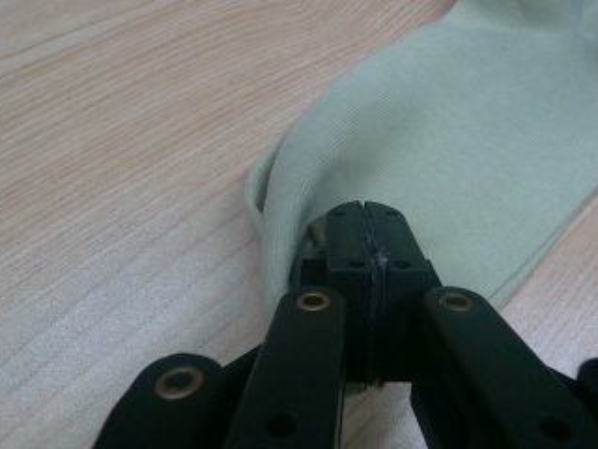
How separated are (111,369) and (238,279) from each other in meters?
0.038

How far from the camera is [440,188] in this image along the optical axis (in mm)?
120

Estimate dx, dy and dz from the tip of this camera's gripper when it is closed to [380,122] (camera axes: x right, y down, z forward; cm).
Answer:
(0.8, -3.8, 0.7)

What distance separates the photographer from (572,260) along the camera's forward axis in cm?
11.3

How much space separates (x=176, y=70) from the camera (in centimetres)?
14.2

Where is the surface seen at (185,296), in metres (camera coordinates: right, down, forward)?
(-0.030, 0.019, 0.112)

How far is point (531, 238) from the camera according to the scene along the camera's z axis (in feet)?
0.380

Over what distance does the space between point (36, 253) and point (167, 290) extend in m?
0.039

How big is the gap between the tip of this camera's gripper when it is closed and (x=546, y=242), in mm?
57

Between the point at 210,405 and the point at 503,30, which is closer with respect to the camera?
the point at 210,405

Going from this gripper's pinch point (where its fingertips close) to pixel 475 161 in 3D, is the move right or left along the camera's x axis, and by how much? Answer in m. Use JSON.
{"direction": "right", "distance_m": 0.039}

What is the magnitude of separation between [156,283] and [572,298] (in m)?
0.116

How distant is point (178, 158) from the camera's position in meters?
0.129

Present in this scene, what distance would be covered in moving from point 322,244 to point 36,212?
0.088m

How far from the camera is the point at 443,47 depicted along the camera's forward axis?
5.25 inches

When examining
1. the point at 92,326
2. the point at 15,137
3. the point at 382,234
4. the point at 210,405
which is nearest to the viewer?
the point at 210,405

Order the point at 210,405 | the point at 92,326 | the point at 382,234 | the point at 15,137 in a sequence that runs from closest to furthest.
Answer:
the point at 210,405, the point at 382,234, the point at 92,326, the point at 15,137

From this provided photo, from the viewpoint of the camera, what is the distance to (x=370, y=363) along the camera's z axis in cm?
7.7

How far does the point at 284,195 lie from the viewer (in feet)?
0.308

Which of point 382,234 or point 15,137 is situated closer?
point 382,234

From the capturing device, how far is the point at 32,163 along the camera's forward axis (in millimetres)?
129

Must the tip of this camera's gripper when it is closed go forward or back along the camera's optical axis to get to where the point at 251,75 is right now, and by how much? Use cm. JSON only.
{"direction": "forward", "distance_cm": 2.8}

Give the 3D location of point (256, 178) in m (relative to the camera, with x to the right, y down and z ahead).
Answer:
(-0.012, -0.014, 0.123)

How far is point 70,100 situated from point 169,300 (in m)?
0.078

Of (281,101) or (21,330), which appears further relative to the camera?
(281,101)

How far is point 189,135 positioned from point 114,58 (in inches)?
1.70

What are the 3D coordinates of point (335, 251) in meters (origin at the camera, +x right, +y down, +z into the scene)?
(0.007, 0.005, 0.080)
